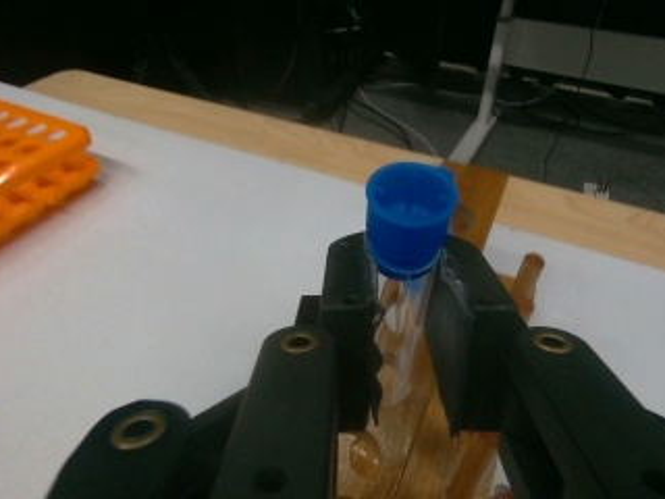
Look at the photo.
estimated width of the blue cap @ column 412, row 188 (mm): 14
